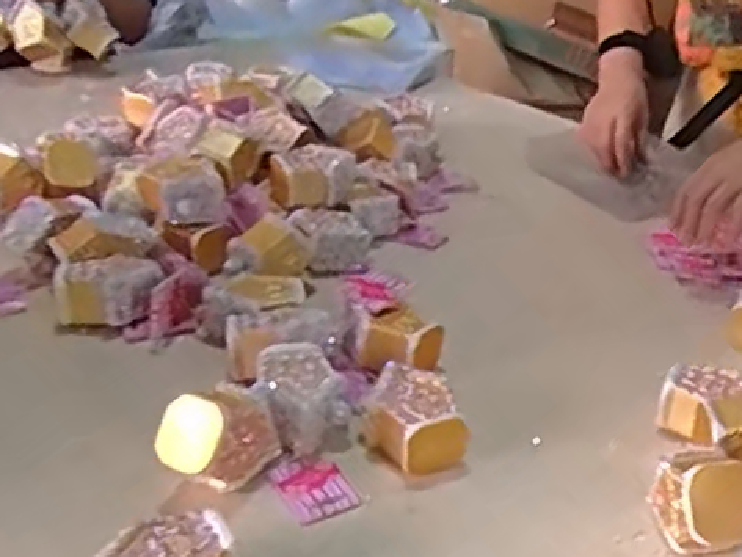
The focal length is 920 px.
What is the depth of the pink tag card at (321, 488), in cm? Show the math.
Endpoints: (285, 459), (327, 519)
True span ≈ 5.3 cm
Span in the image = √((327 - 285)² + (519 - 459)²) = 73 px
Distance = focal length × true span / span in the image = 920 × 5.3 / 73 = 66.8 cm
